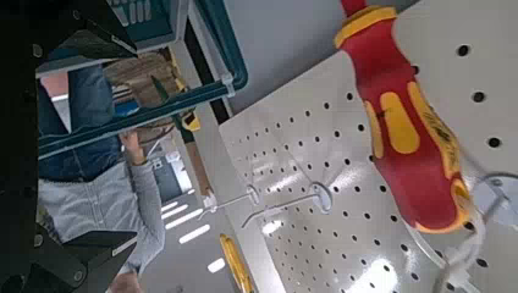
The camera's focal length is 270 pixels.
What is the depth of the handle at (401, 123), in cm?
11.1
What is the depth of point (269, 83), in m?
0.363
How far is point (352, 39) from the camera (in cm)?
11.0
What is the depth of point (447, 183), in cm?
10.5
